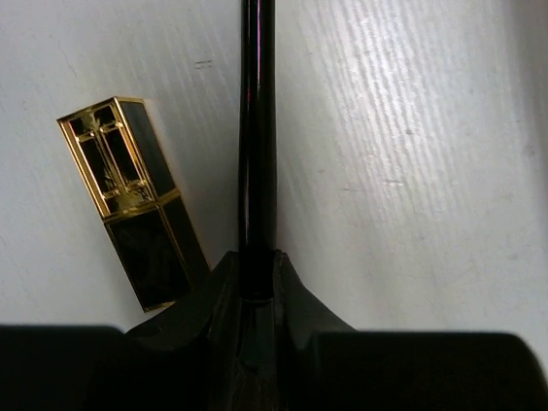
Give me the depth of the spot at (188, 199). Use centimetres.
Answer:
15.0 cm
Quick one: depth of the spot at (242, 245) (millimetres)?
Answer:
141 mm
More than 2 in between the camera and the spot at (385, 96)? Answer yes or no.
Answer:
yes
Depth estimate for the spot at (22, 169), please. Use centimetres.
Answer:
15.2 cm
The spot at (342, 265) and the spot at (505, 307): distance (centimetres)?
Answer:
6.8 cm
